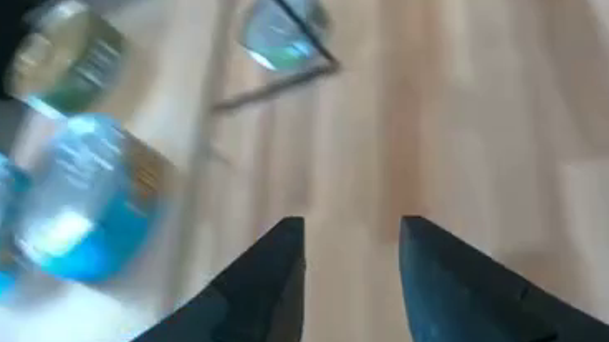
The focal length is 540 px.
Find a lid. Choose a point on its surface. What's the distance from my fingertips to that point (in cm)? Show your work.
Where the fingertips would meet: at (359, 243), depth ≈ 11.0 cm
Lid: at (80, 175), depth ≈ 27.3 cm
Ahead = object depth − fingertip depth = 27.3 − 11.0 = 16.3 cm
Right of the fingertips ≈ -12.7 cm
Down from the fingertips ≈ -0.6 cm
Distance = √(ahead² + right² + down²) = √(16.3² + (-12.7)² + (-0.6)²) = 20.7 cm
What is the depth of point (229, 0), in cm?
35.5
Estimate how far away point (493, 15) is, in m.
0.409
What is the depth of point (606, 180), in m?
0.305
